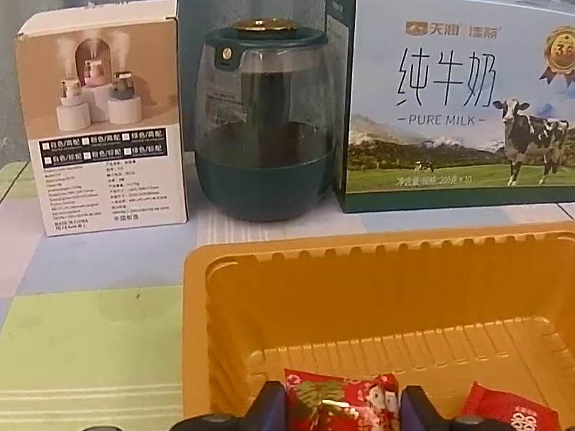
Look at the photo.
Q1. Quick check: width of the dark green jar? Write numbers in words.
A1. eleven centimetres

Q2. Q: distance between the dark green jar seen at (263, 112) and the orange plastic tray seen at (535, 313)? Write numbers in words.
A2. twenty-six centimetres

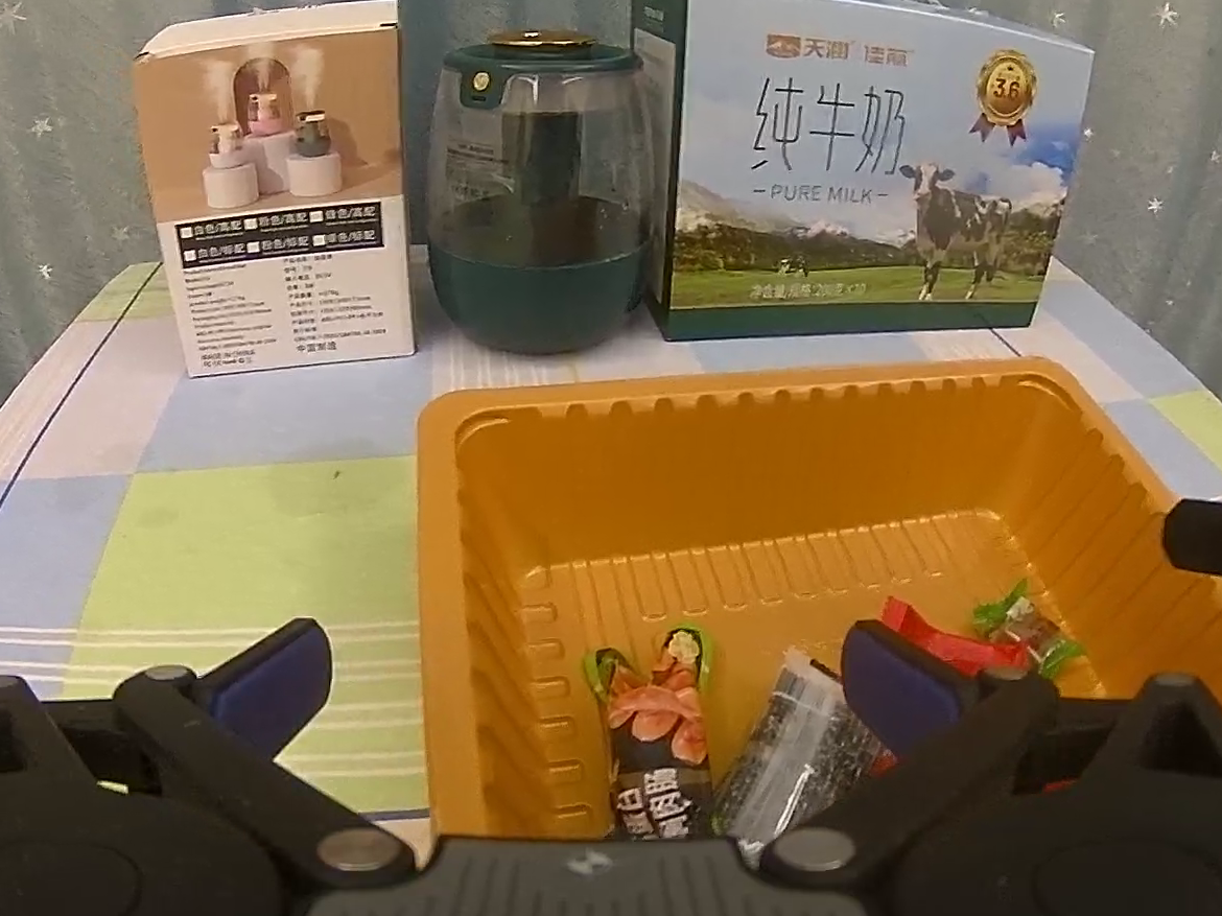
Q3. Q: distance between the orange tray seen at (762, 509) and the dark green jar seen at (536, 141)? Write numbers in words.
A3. twenty centimetres

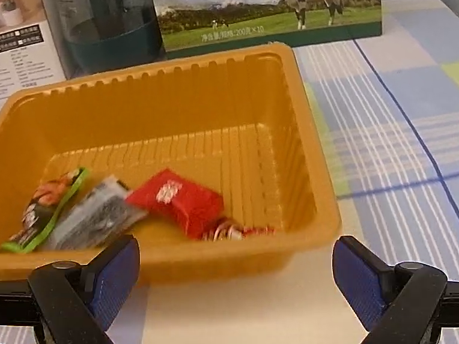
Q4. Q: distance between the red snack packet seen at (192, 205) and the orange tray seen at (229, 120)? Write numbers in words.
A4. twelve centimetres

